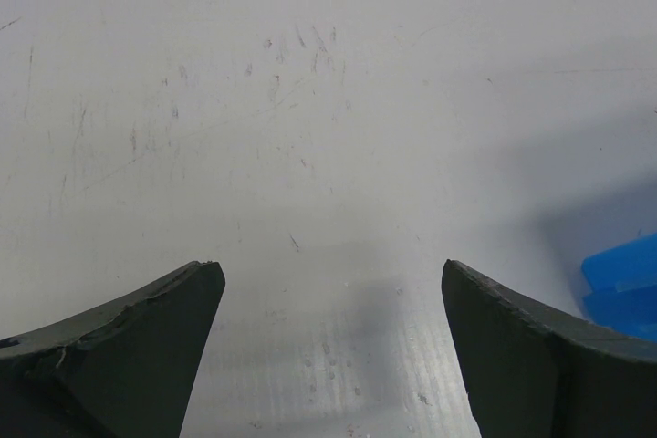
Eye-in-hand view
Q1. Which direction and how far sideways to align the fingertips with the blue bin at pixel (648, 277) in metres? Use signs: + is left.
A1. -0.134

Q2. Along the approach vector, what's the offset from the TCP to the blue bin at pixel (648, 277) in metres?
A2. 0.006

